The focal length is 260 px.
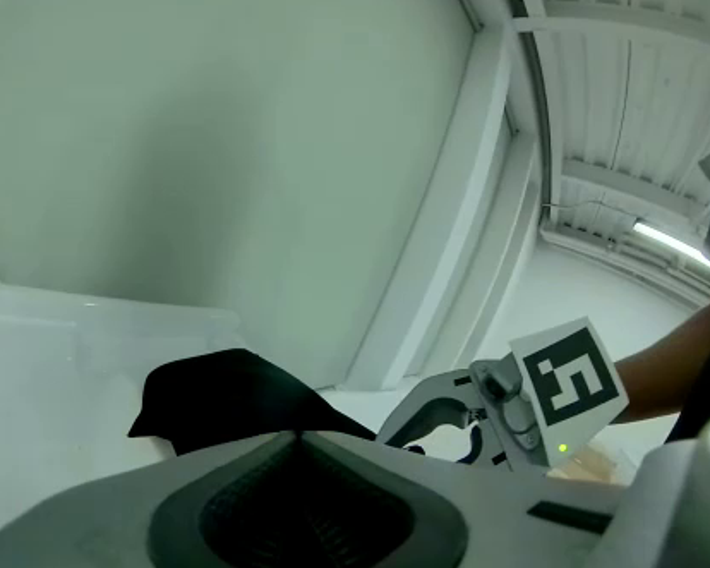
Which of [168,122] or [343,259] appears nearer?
[168,122]

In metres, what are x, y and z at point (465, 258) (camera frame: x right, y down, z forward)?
(0.782, -0.184, 1.849)

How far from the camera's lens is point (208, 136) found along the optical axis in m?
0.438

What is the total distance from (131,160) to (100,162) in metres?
0.057

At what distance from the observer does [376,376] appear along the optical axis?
3.806 feet

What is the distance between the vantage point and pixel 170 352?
0.336 m

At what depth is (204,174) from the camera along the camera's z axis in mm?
460

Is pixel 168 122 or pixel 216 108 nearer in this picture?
pixel 168 122

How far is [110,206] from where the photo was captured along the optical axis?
0.330 meters

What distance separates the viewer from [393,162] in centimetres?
94.0

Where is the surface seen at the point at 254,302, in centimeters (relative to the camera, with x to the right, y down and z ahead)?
(-27.4, 5.0, 67.2)

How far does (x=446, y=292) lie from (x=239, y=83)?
1.640 m

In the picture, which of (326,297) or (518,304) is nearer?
(326,297)

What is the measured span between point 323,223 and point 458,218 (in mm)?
646

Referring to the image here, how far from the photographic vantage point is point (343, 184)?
786 mm

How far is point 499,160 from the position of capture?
1862 millimetres

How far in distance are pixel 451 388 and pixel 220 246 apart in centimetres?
53.9

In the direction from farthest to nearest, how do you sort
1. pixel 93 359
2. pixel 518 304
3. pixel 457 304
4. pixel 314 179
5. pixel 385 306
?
1. pixel 518 304
2. pixel 457 304
3. pixel 385 306
4. pixel 314 179
5. pixel 93 359

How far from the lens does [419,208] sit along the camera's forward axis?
3.881ft

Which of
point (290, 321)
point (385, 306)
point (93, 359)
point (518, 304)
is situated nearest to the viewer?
point (93, 359)

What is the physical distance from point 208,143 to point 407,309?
0.960 metres

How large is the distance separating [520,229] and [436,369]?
172.9 centimetres

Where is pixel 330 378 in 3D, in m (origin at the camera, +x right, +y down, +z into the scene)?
(-0.102, 0.429, 1.131)
